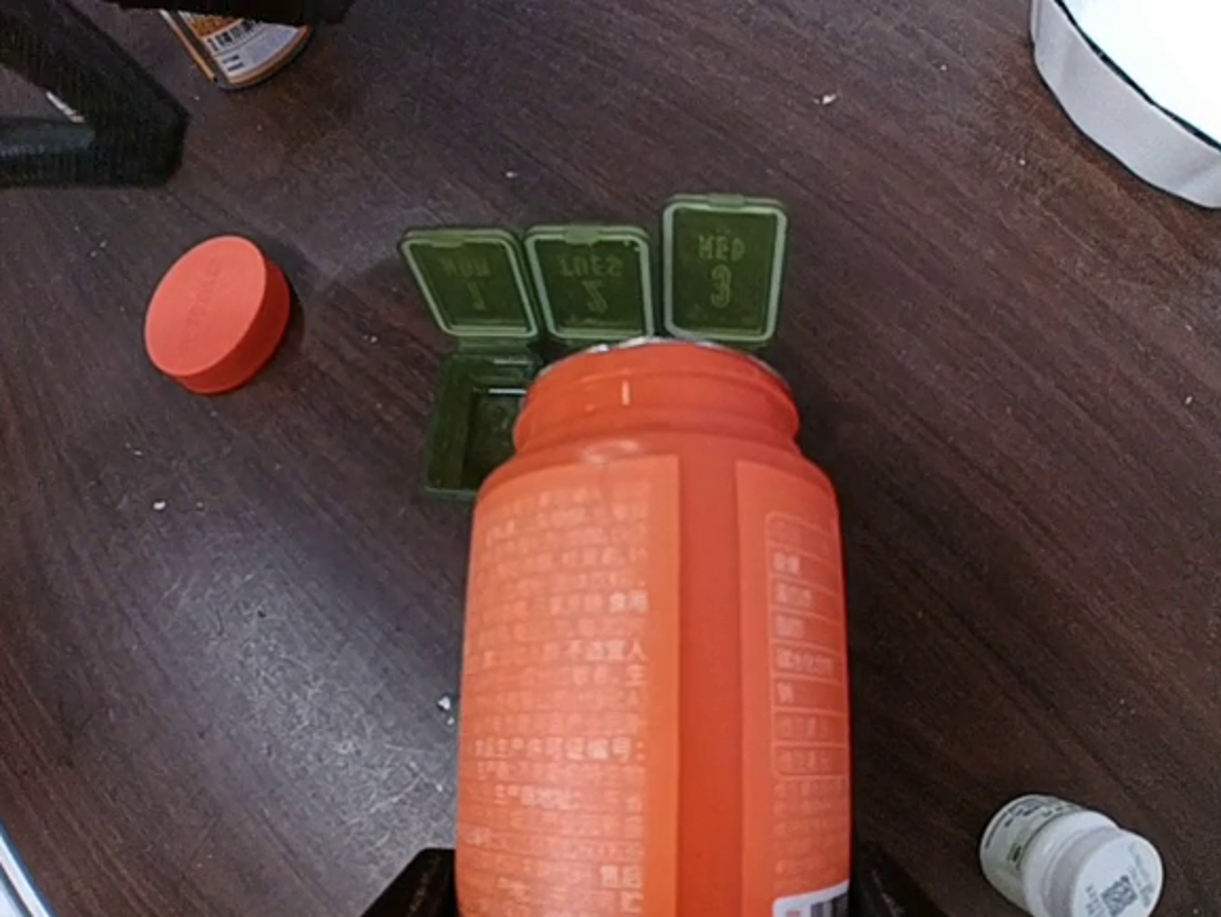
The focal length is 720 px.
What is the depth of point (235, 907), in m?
0.173
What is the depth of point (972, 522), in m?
0.184
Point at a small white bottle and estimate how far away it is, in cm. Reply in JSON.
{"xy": [1084, 875], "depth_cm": 11.6}
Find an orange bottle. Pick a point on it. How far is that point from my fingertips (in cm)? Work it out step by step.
Where the fingertips would meet: pixel (649, 884), depth ~ 9.2 cm
Orange bottle: pixel (658, 746), depth ~ 7.0 cm
Ahead = object depth - fingertip depth = 7.0 - 9.2 = -2.2 cm
Right of the fingertips ~ 0.0 cm
Down from the fingertips ~ -3.0 cm
Total distance = sqrt(ahead**2 + right**2 + down**2) = sqrt((-2.2)**2 + 0.0**2 + (-3.0)**2) = 3.7 cm
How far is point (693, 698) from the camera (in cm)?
7.2
